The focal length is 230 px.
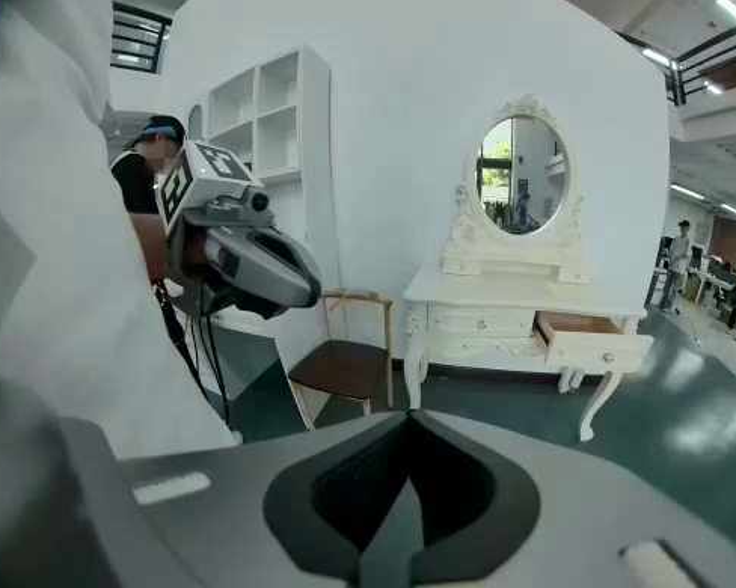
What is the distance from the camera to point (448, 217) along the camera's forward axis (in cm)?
122.8

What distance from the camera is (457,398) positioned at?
1348 mm

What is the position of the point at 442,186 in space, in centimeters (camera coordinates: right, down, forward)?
(40.6, -62.1, 118.3)

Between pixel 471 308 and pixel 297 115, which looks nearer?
pixel 471 308

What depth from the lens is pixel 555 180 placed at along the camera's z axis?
88.9cm

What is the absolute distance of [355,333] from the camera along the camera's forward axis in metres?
1.732

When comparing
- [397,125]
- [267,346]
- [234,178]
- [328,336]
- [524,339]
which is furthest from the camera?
[267,346]

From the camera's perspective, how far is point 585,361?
551mm

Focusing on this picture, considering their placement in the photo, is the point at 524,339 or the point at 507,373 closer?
the point at 524,339

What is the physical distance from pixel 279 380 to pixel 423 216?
1.707 meters

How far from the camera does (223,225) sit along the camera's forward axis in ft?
0.653

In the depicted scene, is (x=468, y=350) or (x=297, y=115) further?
(x=297, y=115)

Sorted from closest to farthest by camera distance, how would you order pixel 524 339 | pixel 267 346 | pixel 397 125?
pixel 524 339 < pixel 397 125 < pixel 267 346

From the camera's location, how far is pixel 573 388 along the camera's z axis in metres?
1.117

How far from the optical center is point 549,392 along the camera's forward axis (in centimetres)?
117.7

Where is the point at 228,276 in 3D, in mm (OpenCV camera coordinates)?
(-124, -16, 194)

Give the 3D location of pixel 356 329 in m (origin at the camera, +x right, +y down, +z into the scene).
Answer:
(-0.088, 0.266, 1.715)

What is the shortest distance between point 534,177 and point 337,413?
6.267 ft

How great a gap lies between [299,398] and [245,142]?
1.892 m

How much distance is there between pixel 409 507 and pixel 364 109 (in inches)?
87.39

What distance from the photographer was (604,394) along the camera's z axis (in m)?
0.660

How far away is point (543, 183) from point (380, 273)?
1.136m

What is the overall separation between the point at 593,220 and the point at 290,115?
1.929 meters
